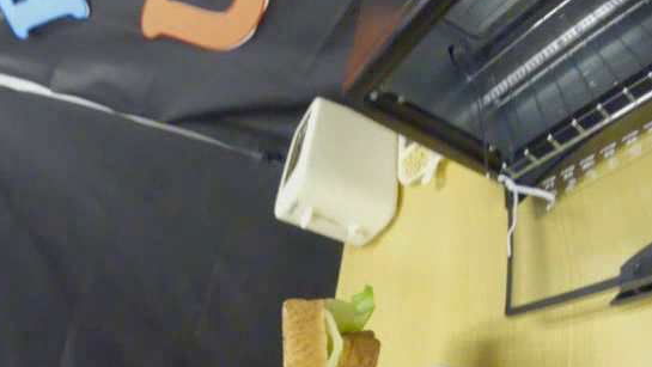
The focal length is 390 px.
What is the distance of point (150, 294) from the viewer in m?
0.862

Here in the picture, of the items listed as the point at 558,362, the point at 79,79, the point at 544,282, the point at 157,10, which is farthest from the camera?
the point at 79,79

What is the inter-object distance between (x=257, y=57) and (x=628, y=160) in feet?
2.525

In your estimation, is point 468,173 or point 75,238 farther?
point 75,238

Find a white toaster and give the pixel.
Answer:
(336, 171)

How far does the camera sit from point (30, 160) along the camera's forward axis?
0.888 metres

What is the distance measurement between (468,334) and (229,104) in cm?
85.8

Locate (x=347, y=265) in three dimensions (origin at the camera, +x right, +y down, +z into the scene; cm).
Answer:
(3.5, 15.3, 62.5)

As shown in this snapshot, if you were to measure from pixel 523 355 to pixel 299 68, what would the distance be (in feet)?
2.524

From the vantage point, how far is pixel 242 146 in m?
1.073

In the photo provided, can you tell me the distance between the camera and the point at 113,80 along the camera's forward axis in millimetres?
970

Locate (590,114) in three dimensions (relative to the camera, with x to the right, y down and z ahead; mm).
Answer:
(188, -69, 234)

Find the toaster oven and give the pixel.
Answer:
(561,30)

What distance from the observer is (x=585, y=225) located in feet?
0.813

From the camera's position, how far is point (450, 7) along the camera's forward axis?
0.630ft

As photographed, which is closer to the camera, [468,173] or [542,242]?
[542,242]

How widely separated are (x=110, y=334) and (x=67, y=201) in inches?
16.35

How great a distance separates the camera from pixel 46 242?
0.814m

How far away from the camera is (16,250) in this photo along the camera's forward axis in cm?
76.9
